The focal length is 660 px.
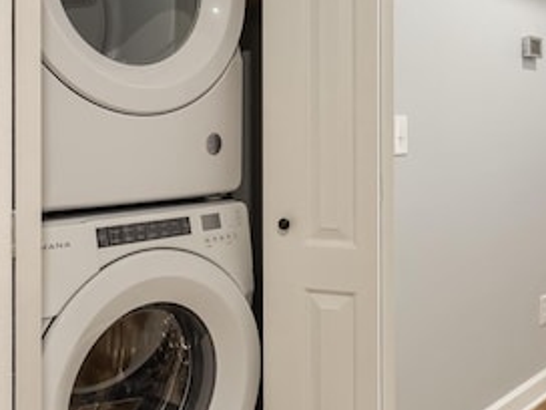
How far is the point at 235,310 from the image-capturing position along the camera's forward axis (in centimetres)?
164

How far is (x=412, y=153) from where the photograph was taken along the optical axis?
6.95ft

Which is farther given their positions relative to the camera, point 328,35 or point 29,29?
point 328,35

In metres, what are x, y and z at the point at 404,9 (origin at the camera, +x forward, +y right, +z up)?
(2.03, 0.42, 0.62)

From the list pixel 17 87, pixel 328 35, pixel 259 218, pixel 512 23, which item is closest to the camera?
pixel 17 87

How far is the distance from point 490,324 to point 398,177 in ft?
2.76

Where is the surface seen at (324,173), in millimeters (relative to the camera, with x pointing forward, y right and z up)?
(1580, 122, 78)

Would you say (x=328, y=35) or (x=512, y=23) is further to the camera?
(x=512, y=23)

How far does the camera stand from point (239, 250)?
168 centimetres

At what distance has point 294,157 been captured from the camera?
1606 millimetres

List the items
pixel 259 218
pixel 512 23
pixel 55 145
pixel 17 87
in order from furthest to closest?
pixel 512 23 → pixel 259 218 → pixel 55 145 → pixel 17 87

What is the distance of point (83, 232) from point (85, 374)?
379mm

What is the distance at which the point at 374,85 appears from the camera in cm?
149

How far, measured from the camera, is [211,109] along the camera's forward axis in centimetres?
158

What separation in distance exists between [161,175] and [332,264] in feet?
1.49

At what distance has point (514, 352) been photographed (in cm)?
271

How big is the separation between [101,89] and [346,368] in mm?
855

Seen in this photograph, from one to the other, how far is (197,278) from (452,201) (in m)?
1.13

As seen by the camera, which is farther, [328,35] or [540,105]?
[540,105]

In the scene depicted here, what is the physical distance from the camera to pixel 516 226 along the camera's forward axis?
2698 millimetres

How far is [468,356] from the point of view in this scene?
244 cm

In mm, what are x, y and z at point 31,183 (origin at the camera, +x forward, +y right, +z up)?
(1097, -402, 38)

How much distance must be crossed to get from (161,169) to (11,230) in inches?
18.3
